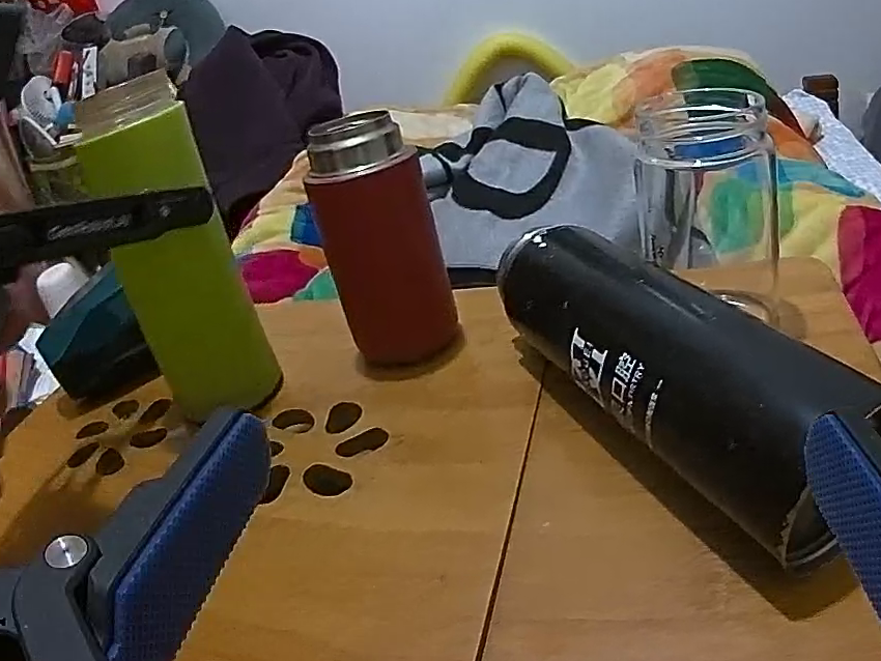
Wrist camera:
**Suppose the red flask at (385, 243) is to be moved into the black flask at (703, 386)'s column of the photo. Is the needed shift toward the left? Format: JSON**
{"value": "no"}

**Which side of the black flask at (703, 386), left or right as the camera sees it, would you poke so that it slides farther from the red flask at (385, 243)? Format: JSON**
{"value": "left"}

